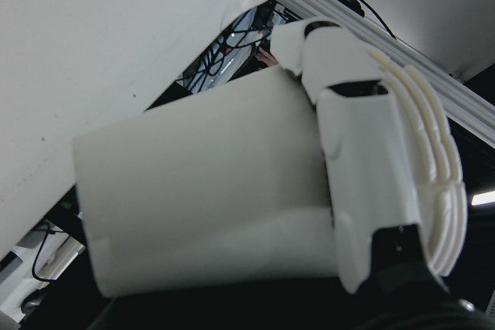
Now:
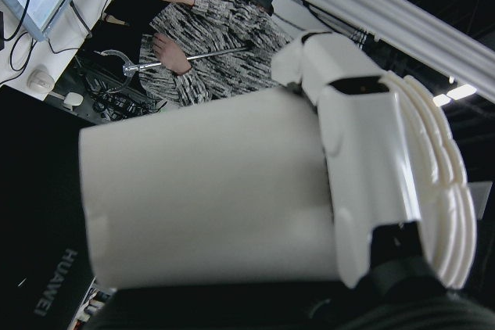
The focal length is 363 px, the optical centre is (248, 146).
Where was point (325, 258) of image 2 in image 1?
moved
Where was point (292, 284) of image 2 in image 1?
moved
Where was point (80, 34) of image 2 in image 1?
hidden
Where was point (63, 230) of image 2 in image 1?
hidden
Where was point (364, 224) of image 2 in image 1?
moved
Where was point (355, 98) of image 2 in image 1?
moved
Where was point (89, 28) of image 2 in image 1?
hidden
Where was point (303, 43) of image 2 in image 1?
on the gripper
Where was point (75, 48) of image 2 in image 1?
hidden
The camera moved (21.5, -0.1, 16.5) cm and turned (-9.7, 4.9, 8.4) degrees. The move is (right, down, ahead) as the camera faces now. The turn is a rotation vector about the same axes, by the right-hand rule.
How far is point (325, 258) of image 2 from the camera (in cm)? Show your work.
Match in image 1: it moved, so can't triangulate
Depth by eye ≈ 9.4 cm
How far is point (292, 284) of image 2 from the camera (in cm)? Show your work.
Match in image 1: it moved, so can't triangulate
Depth by eye ≈ 9.9 cm
